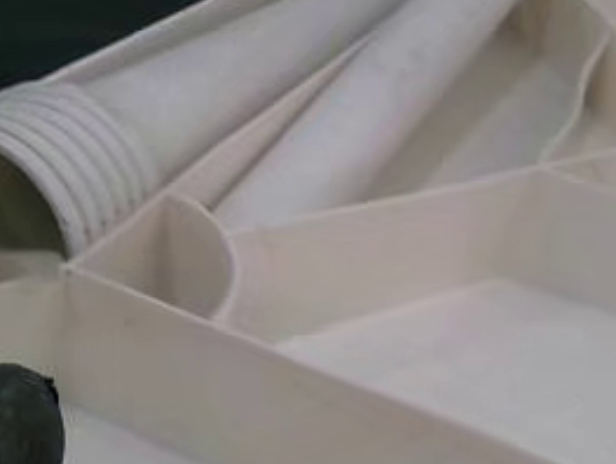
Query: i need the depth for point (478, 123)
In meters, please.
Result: around 0.318 meters
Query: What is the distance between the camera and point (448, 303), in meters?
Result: around 0.239 meters
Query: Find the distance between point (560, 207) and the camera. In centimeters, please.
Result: around 25.3 centimeters
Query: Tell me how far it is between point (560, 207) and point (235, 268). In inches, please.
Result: around 4.0 inches
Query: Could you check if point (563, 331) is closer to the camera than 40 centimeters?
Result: yes
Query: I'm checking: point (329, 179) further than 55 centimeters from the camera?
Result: no
